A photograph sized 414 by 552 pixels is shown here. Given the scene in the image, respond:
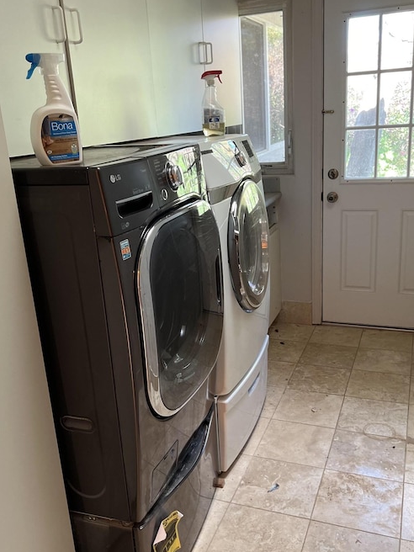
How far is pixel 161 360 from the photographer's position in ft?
4.53

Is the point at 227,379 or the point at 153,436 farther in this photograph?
the point at 227,379

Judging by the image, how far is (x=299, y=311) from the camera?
134 inches

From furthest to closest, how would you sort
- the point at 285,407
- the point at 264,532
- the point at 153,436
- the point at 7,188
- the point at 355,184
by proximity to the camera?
1. the point at 355,184
2. the point at 285,407
3. the point at 264,532
4. the point at 153,436
5. the point at 7,188

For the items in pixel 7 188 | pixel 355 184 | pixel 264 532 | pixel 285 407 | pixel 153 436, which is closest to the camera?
pixel 7 188

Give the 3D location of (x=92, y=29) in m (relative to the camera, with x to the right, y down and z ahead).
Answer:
(-0.37, -0.80, 1.71)

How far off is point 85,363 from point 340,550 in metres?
1.05

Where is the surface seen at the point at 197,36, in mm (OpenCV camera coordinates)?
(-45, -1135, 2509)

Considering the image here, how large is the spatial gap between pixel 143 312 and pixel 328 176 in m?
2.18

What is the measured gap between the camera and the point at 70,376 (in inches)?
50.6

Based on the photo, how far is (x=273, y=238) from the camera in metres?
3.13

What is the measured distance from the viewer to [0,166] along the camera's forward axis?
42.6 inches

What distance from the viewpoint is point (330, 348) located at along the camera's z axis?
304 cm

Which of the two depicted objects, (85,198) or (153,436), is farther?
(153,436)

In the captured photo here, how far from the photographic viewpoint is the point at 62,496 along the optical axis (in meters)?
1.35

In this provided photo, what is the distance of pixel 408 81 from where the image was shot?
2.81 meters

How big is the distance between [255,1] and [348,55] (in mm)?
628

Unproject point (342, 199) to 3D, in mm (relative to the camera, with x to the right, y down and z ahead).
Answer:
(805, -456, 3112)

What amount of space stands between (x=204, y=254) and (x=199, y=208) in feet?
0.53

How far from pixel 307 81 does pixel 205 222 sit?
5.92 feet

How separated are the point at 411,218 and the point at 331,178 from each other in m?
0.51

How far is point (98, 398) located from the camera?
1.27 meters

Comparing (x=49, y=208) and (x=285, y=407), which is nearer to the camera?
(x=49, y=208)
